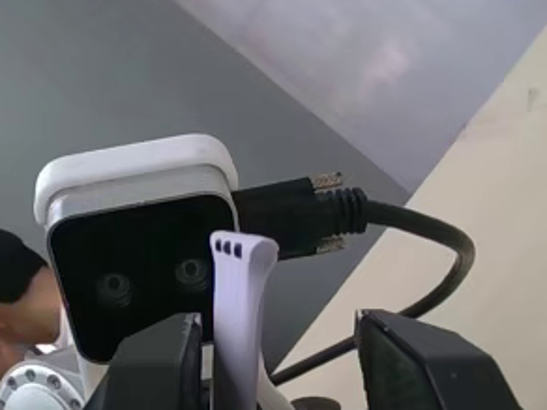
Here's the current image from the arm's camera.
<question>Estimate the camera's range to the spot at column 527, row 88.</question>
<answer>About 61.8cm from the camera.</answer>
<question>At what distance from the camera does the spot at column 538, row 100 appear?</question>
<answer>The depth is 58.2cm.</answer>
<question>Could you estimate how far the spot at column 289, row 188 is from the camera?</question>
<answer>18.7cm from the camera.</answer>
